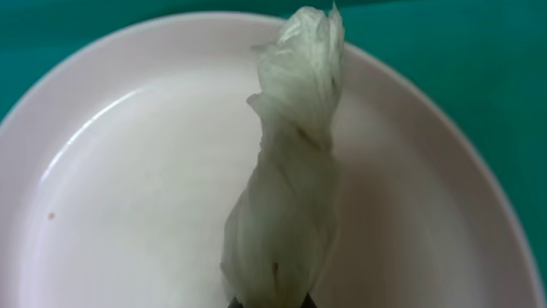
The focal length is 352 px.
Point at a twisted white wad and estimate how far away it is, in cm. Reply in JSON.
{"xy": [291, 191], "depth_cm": 11.2}
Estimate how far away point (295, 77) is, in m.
0.11
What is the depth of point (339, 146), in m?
0.12
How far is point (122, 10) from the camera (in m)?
0.13
